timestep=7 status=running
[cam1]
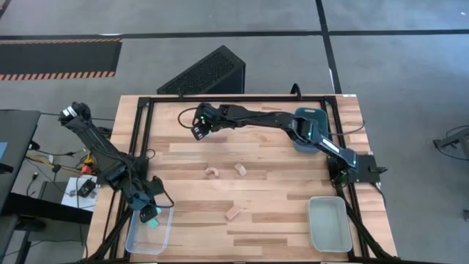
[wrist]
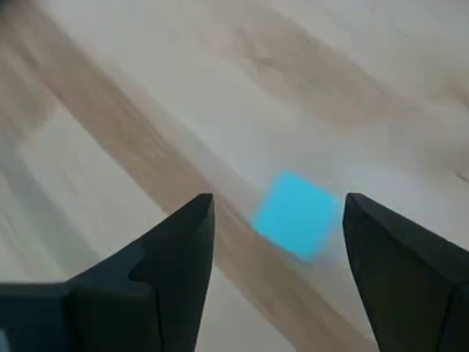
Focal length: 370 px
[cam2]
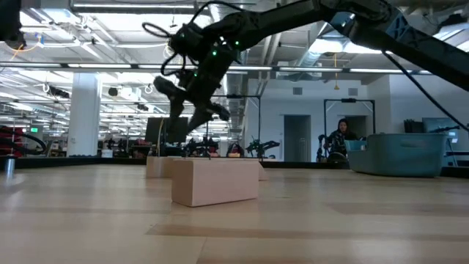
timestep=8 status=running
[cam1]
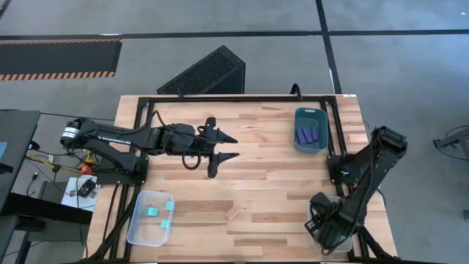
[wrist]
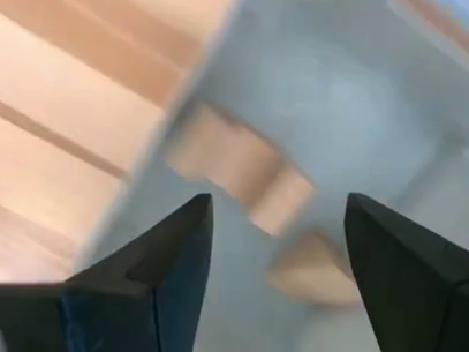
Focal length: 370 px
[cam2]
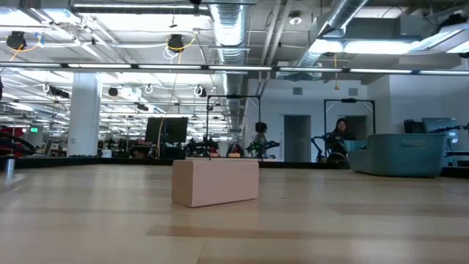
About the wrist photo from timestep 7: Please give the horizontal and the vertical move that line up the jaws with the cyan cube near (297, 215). 0.015 m right / 0.034 m down
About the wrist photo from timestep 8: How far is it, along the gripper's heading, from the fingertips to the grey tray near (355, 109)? 0.089 m
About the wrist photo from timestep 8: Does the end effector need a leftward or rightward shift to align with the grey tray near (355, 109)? Right
